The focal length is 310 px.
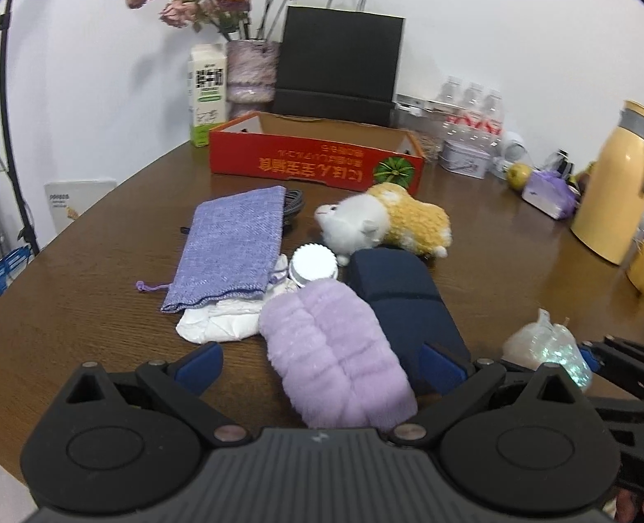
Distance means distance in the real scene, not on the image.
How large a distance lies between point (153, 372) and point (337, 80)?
632mm

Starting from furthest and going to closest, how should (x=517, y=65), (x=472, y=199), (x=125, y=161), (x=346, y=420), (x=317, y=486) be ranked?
(x=125, y=161), (x=517, y=65), (x=472, y=199), (x=346, y=420), (x=317, y=486)

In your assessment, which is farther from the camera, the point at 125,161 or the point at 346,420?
the point at 125,161

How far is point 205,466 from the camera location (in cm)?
4.6

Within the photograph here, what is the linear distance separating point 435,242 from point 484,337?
10.1 centimetres

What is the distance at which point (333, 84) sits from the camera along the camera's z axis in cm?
56.2

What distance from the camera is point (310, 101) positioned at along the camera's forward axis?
0.583 m

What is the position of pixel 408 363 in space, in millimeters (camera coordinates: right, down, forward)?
(50, 59, 167)

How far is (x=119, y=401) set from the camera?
6.2 cm

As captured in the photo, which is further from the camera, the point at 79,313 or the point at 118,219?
the point at 118,219

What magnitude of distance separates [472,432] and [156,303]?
23.1 centimetres

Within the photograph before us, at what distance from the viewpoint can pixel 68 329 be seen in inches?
6.93

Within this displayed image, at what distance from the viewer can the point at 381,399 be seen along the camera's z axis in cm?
13.0

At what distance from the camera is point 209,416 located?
0.064 meters

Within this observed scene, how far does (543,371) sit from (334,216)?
0.715 ft

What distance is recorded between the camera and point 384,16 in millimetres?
462

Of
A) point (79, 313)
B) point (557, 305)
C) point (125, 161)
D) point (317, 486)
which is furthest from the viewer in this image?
point (125, 161)

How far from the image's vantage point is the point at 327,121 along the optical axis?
0.586 meters

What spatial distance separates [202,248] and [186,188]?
19.4 cm

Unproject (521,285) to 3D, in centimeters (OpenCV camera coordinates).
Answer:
(22.3, 2.6, 29.1)

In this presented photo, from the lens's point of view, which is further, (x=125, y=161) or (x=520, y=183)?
(x=125, y=161)

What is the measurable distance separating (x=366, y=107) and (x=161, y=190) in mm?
433

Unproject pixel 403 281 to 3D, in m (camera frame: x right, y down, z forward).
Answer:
(0.061, 0.015, 0.226)
